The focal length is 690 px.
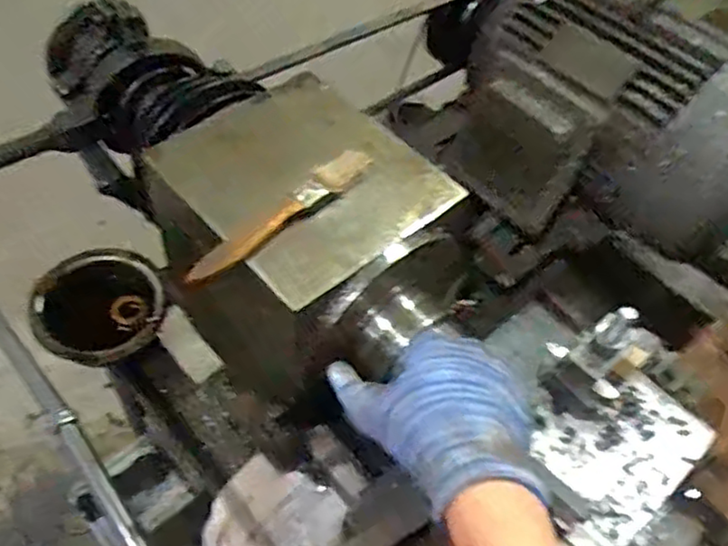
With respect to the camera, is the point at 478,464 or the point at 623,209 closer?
the point at 478,464

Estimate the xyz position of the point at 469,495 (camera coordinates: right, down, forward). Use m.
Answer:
(0.052, 0.109, 0.340)

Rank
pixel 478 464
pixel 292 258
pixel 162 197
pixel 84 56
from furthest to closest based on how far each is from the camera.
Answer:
pixel 162 197, pixel 84 56, pixel 292 258, pixel 478 464

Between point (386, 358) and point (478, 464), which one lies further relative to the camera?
point (386, 358)

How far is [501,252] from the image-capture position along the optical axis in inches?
29.75

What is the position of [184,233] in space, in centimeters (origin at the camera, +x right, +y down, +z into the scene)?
(-19.0, -4.2, 72.2)

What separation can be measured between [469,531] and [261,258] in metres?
0.205

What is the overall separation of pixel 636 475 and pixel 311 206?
0.932 feet

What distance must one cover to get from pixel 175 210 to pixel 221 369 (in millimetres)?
168

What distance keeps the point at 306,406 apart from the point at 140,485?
9.82 inches

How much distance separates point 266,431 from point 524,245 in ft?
1.099

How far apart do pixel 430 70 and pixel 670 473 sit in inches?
19.72

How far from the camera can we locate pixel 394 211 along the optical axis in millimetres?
474

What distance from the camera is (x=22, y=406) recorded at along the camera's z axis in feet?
4.607

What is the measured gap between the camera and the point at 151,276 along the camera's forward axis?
0.702 meters

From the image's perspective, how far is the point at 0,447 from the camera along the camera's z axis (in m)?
1.363

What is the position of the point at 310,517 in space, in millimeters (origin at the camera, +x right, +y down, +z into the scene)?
(-47, 216, 609)

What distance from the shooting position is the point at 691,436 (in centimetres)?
49.3

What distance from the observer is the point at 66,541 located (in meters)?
1.276

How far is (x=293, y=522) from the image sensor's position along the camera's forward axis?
0.610m

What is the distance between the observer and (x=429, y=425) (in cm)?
37.5

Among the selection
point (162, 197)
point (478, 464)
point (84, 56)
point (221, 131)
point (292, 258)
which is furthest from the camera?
point (162, 197)

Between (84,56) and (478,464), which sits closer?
(478,464)
